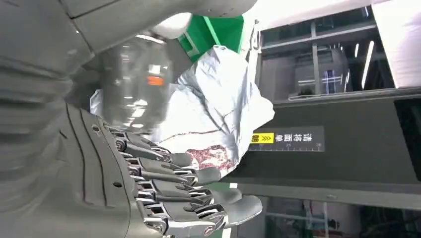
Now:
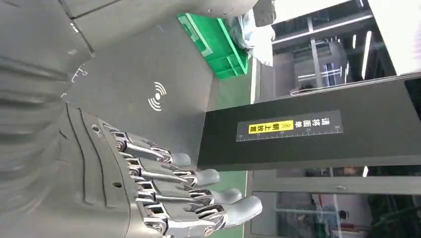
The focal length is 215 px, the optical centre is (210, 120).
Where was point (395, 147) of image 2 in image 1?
[377, 172]
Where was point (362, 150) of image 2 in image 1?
[342, 172]
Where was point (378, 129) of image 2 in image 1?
[362, 151]
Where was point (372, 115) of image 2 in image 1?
[357, 135]
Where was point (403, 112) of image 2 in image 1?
[390, 134]
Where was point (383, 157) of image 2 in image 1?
[363, 182]
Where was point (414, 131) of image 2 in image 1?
[399, 156]
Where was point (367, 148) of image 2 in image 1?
[348, 171]
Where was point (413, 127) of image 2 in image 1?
[398, 152]
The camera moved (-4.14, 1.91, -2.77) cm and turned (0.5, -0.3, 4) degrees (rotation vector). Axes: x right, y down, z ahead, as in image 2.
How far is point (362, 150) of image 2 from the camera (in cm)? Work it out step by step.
In image 1: (342, 172)
Lens distortion: small
Corrected for the turn = (342, 172) rotated by (-0.5, 0.3, -4) degrees = (347, 165)
Disparity in x = 347 - 362 = -15 px
Pixels from centre = 347 - 210 = 137 px
Depth = (focal length * move right - pixels from centre * move ahead) / disparity = (215 * (-4.14) - 137 * (-2.77)) / (-15) = (-890.1 - (-379.49)) / (-15) = -510.61 / (-15) = 34.0 cm
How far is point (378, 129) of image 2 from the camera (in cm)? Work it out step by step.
In image 1: (362, 151)
Lens distortion: small
Corrected for the turn = (362, 151) rotated by (-0.5, 0.3, -4) degrees = (366, 142)
Disparity in y = 142 - 129 = 13 px
Pixels from centre = 142 - 120 = 22 px
Depth = (focal length * move down - pixels from centre * move ahead) / disparity = (215 * 1.91 - 22 * (-2.77)) / 13 = (410.65 - (-60.94)) / 13 = 471.59 / 13 = 36.3 cm
